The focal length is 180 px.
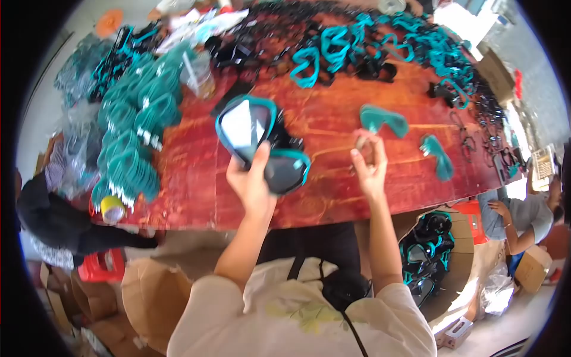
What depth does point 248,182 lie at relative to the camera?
25.6 cm

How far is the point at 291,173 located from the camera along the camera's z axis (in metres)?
0.29

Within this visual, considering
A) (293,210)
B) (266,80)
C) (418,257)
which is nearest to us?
(293,210)

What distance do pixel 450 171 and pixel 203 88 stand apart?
0.84 meters

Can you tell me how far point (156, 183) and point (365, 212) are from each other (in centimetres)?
57.9

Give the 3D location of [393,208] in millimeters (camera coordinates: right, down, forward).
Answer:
(255, 66, 425)

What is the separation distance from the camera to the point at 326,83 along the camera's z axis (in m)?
0.51

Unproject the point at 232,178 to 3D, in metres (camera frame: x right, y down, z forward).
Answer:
(-0.098, -0.008, 0.275)

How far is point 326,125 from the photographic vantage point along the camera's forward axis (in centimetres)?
47.9

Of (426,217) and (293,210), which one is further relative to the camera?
(426,217)

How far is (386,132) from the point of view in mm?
475

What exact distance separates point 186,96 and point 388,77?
2.353 feet

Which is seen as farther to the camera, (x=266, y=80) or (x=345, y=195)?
(x=266, y=80)

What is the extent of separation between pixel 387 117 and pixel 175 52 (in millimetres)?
730

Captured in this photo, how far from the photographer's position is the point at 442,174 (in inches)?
17.57

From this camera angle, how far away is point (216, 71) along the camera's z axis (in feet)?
1.62

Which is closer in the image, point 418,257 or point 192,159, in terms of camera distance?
point 192,159

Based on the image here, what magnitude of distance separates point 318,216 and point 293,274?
0.533 ft

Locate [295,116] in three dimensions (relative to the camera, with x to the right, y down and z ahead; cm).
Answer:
(-0.1, -18.3, 48.5)

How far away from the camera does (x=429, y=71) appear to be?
1.847 feet

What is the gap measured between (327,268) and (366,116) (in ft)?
1.41

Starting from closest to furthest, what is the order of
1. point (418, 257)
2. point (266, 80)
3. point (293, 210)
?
point (293, 210)
point (266, 80)
point (418, 257)

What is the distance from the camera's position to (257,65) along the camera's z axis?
527 mm
